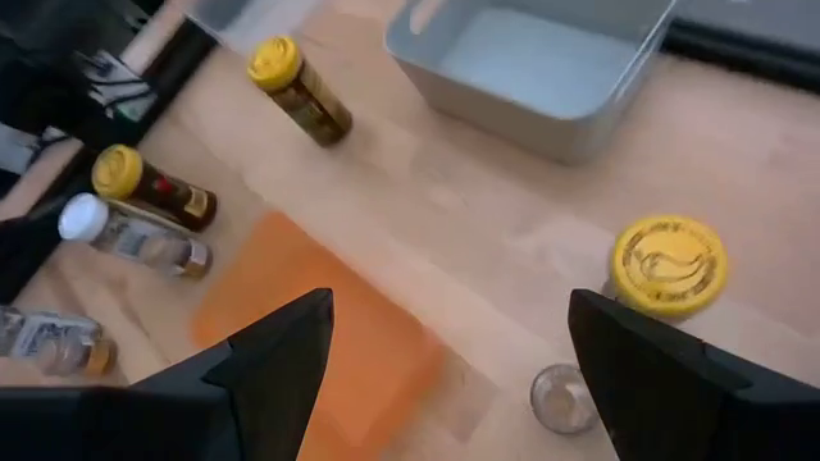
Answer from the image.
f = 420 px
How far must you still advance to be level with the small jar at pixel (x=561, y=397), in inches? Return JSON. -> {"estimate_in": 3.5}
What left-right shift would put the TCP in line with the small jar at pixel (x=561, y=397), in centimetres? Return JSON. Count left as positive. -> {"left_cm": -7.2}
